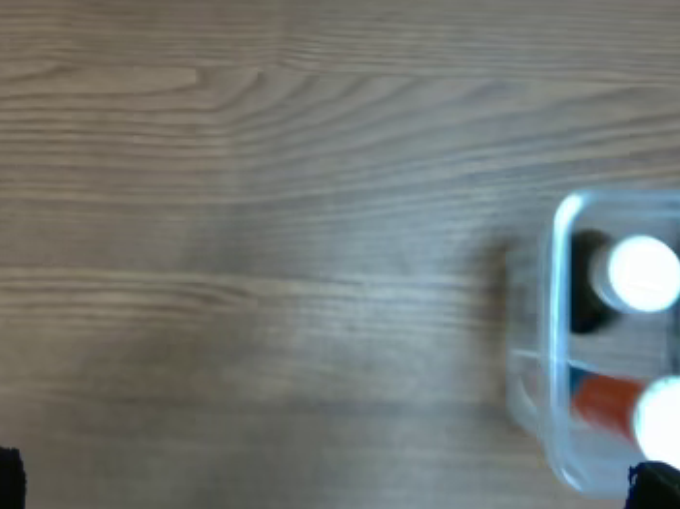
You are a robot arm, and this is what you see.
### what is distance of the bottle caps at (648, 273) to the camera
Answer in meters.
0.255 meters.

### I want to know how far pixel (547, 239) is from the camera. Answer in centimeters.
27.3 centimeters.

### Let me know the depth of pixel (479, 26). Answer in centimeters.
38.3 centimeters.

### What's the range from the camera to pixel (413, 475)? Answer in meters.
0.356 meters.

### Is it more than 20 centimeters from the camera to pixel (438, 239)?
Yes.

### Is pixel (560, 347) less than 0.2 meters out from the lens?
No.

